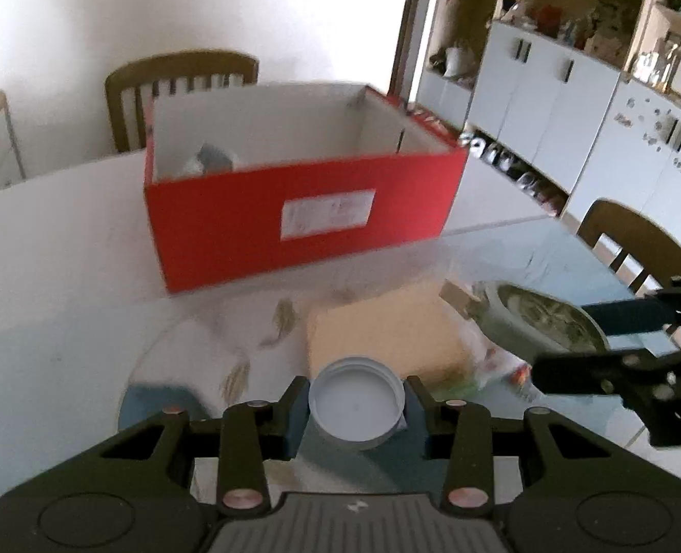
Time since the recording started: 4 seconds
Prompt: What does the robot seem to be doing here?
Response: Gripping a round whitish object above a table

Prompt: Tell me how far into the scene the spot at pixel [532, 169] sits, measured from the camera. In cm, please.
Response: 219.9

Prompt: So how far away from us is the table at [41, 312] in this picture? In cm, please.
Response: 27.0

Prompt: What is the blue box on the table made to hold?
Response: The big box is red, not blue, and its purpose isn't clear.

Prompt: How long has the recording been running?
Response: It has been running for 4 seconds.

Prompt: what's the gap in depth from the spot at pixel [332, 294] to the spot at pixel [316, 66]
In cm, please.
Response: 79.3

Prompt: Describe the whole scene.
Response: A black gripper holds a round, whitish object over a table, with part of another dark gripper and a greyish-green item at the right. An open red box with a white label sits on the table behind a tan block-like object. Wooden chairs, white cabinets and a row of shoes are in the background.

